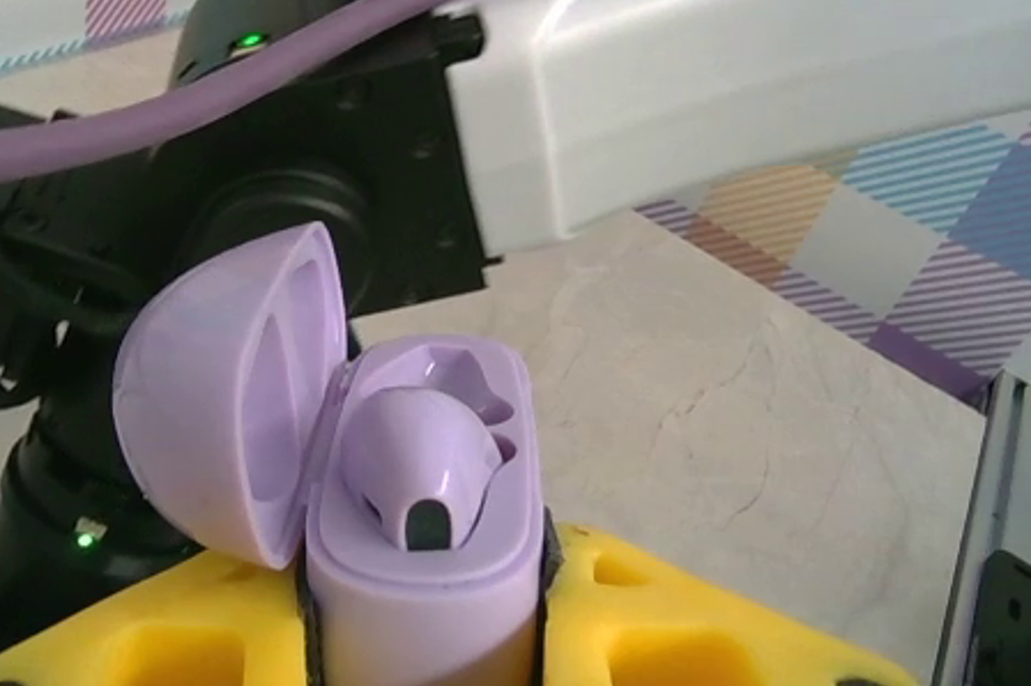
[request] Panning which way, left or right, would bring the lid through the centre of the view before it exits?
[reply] left
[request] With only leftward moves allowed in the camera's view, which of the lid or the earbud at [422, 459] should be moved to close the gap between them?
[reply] the earbud
